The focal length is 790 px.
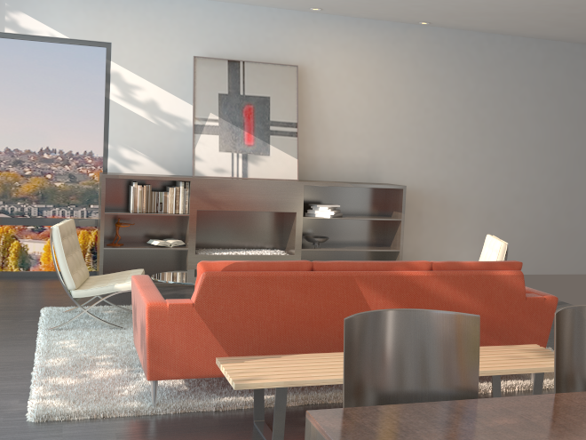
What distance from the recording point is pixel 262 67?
9068 millimetres

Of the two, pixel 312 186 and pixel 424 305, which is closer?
pixel 424 305

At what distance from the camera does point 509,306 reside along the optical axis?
4886mm

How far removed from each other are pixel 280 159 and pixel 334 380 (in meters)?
5.31

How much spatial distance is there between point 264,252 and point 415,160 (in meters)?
2.44

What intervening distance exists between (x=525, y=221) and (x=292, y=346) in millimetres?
6616

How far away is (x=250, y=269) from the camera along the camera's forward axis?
175 inches

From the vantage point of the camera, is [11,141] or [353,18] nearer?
[11,141]

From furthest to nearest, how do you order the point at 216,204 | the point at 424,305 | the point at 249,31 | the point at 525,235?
the point at 525,235 → the point at 249,31 → the point at 216,204 → the point at 424,305

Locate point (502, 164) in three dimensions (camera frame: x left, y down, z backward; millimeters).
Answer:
(-2753, -725, -10188)

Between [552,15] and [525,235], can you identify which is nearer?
[552,15]

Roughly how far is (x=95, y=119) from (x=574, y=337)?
23.0 ft

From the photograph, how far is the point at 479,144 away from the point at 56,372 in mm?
6647

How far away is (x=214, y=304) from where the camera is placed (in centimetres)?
437

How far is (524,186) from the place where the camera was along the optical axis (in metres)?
10.3

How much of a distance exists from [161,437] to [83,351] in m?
1.71

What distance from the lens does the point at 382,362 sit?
2.56 m

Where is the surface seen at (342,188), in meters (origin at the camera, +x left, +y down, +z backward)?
(-0.59, -0.38, -9.45)

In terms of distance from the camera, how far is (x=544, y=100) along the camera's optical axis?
1028cm

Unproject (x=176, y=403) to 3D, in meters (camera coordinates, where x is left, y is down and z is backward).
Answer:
(0.65, 1.03, -4.52)

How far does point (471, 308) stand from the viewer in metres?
4.82

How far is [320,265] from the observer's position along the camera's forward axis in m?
4.58

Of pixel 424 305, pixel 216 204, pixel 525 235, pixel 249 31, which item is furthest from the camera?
pixel 525 235
